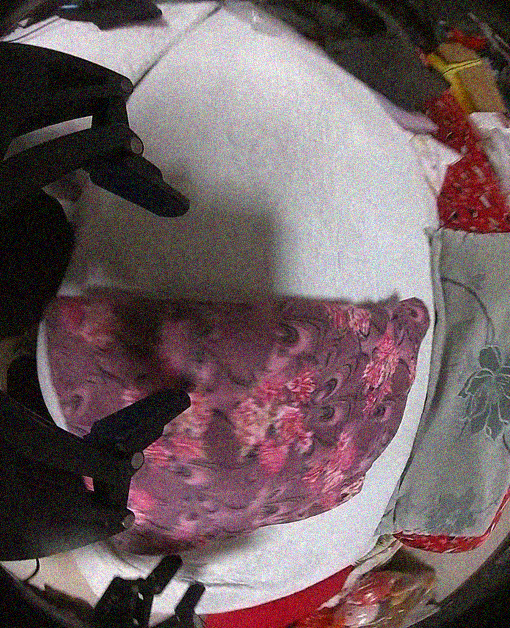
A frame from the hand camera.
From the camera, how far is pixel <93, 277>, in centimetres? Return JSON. {"estimate_cm": 16.7}
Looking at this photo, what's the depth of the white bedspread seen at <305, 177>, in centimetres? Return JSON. {"estimate_cm": 23.5}
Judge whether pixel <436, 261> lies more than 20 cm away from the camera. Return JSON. {"estimate": true}
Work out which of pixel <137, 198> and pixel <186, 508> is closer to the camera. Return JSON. {"estimate": "pixel <137, 198>"}
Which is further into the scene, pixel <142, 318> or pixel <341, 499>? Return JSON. {"estimate": "pixel <341, 499>"}
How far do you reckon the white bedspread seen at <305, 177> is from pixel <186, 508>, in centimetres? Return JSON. {"estimate_cm": 33.7}
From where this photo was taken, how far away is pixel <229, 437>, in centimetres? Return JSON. {"estimate_cm": 15.3}
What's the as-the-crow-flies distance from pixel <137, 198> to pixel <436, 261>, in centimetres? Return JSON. {"estimate_cm": 46.6}
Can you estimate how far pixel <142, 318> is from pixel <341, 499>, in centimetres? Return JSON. {"estimate_cm": 30.2}
